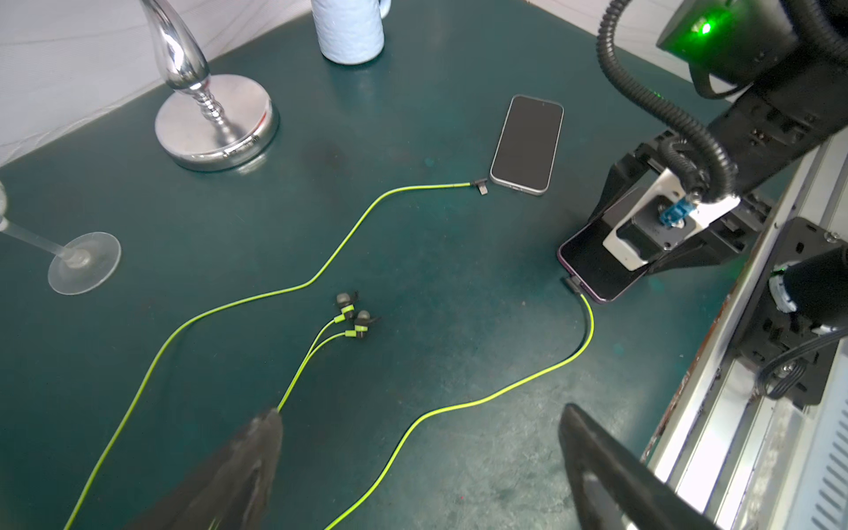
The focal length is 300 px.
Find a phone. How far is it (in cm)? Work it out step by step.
Position in the image: (522, 164)
Edge pixels: (500, 136), (555, 151)
Apparent size = sqrt((555 - 500)^2 + (151 - 136)^2) = 57 px
Actual size: about 7.1 cm
Depth = focal length * actual size / apparent size = 300 * 7.1 / 57 = 37.4 cm
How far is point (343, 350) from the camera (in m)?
0.282
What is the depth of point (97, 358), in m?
0.279
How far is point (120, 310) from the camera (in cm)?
29.8
